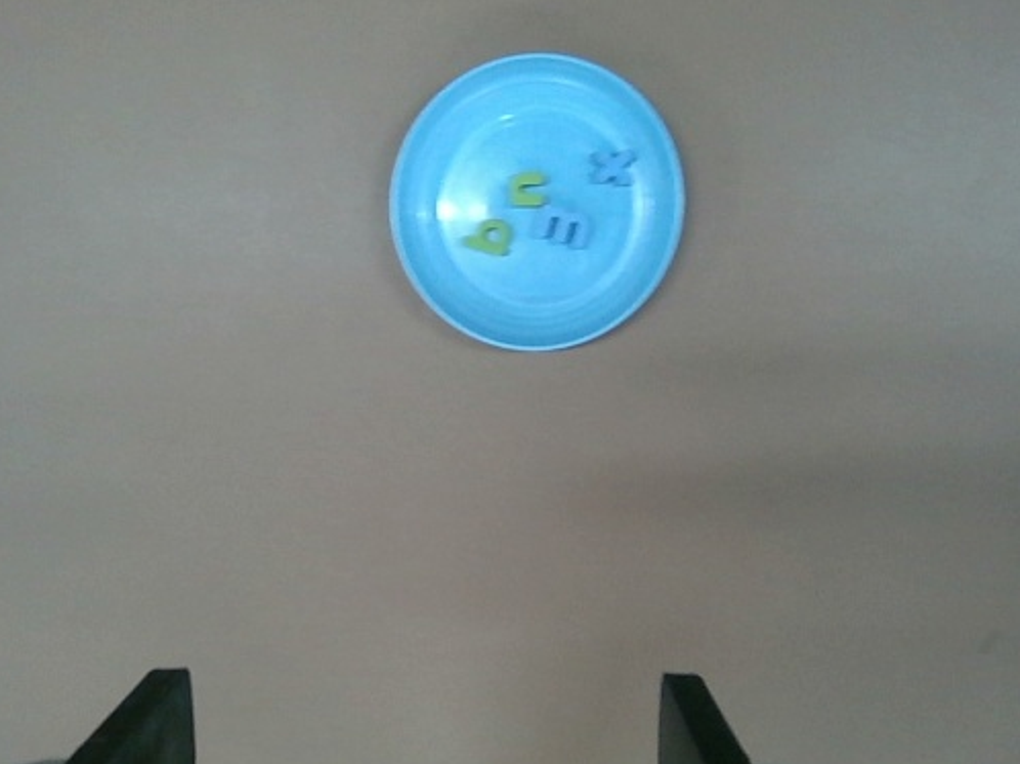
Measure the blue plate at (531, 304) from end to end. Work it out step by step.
True span ≈ 19.9 cm
Opposite edges: (537, 54), (537, 351)
Span in the image = 351 − 54 = 297 px
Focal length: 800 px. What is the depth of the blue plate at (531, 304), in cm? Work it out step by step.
Depth = focal length × true span ÷ span in the image = 800 × 19.9 ÷ 297 = 53.6 cm
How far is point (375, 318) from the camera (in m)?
0.59
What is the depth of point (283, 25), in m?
0.56
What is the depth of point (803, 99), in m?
0.54
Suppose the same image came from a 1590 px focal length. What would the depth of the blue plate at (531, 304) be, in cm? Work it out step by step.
Depth = focal length × true span ÷ span in the image = 1590 × 19.9 ÷ 297 = 106.5 cm
